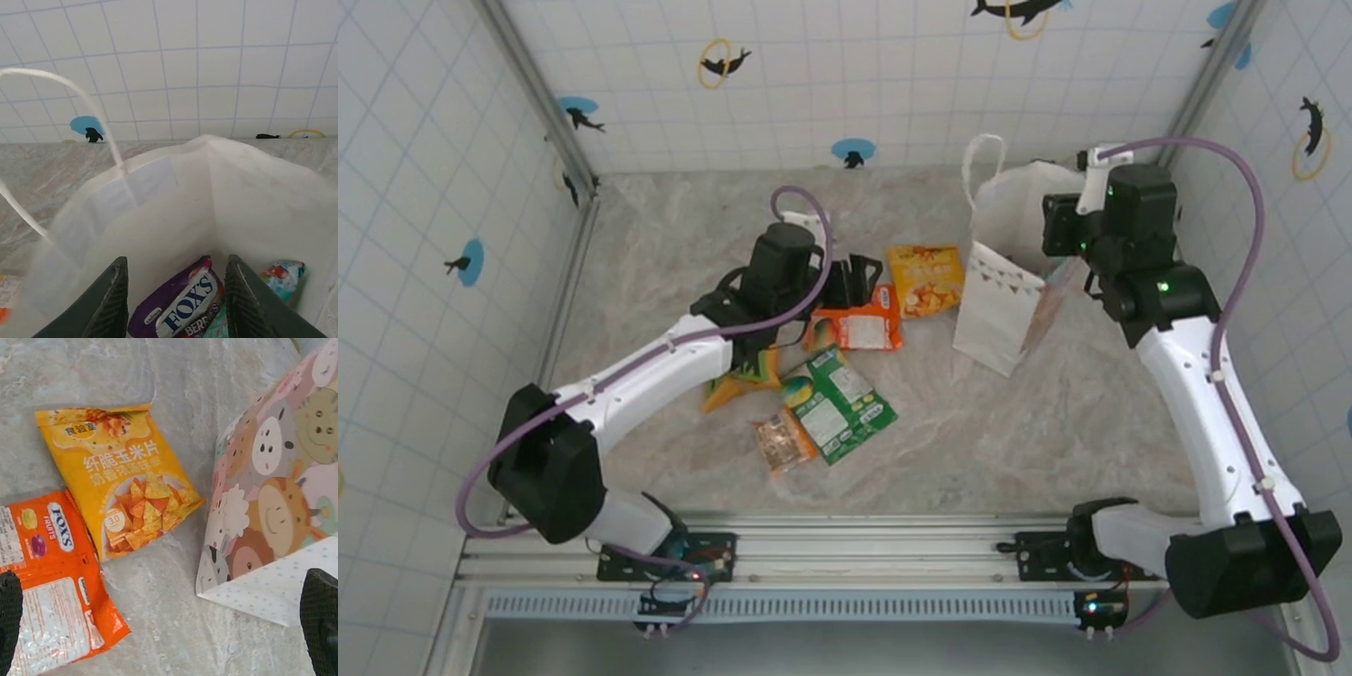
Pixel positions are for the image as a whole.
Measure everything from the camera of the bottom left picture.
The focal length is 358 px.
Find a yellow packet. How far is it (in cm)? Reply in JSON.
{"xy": [117, 479], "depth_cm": 33.2}
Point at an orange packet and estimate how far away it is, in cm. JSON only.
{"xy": [14, 557], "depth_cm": 25.5}
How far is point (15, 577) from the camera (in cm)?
9.4
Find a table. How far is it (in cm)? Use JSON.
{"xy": [4, 356], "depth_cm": 36.6}
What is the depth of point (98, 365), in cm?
42.0
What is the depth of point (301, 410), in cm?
25.5
